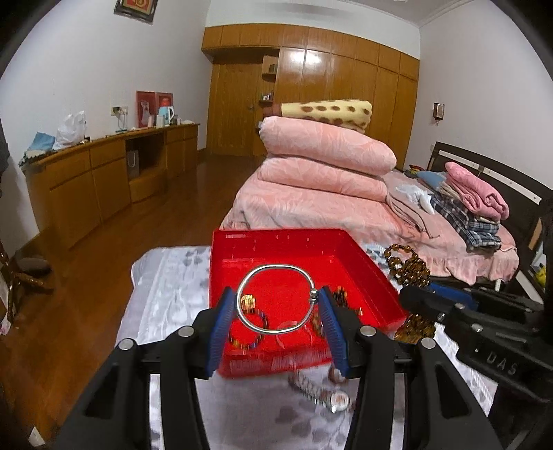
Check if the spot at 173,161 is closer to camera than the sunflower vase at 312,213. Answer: This photo doesn't show any sunflower vase.
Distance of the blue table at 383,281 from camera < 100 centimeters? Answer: The camera can't see the blue table from here.
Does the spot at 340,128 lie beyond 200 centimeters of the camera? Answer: No
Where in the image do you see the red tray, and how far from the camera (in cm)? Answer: 304,249, 41 centimeters
